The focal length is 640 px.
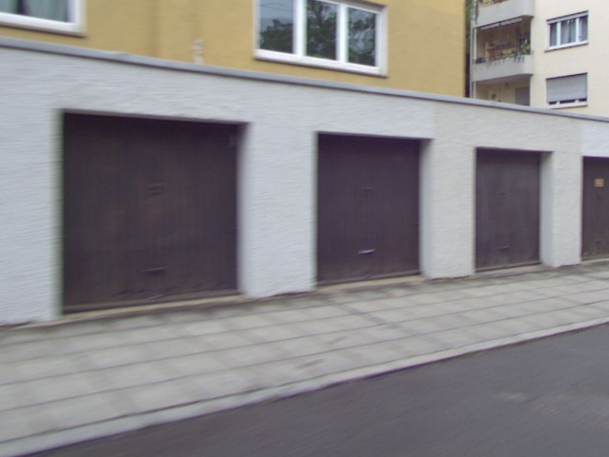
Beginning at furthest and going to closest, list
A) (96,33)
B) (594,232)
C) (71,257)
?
(594,232) → (96,33) → (71,257)

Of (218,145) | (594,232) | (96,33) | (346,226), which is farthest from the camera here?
(594,232)

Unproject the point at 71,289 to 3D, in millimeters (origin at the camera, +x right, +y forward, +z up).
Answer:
(-2427, 7160, -605)

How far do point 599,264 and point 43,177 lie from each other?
9.81 m

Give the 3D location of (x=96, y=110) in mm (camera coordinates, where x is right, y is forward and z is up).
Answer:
(-2138, 6908, 1190)

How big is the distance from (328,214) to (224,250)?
1599mm

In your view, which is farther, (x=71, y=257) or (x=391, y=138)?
(x=391, y=138)

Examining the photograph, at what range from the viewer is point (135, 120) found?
7.38 metres

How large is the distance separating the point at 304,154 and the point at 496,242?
434 cm

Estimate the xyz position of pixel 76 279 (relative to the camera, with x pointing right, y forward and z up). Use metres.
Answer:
(-2.38, 7.16, -0.51)

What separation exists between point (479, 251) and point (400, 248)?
5.89ft

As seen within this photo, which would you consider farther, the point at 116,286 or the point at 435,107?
the point at 435,107

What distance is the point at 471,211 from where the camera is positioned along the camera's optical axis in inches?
397

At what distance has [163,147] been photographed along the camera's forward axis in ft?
24.9

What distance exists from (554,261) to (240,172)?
6431 mm

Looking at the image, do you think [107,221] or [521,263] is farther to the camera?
[521,263]

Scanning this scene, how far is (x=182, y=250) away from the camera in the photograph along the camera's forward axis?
7.76 metres

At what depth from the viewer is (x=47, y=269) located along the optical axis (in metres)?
6.78

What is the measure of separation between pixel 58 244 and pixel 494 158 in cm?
697

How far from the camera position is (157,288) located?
302 inches

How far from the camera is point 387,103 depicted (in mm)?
9018

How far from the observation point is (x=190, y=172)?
25.5 ft

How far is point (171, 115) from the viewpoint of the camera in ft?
24.1
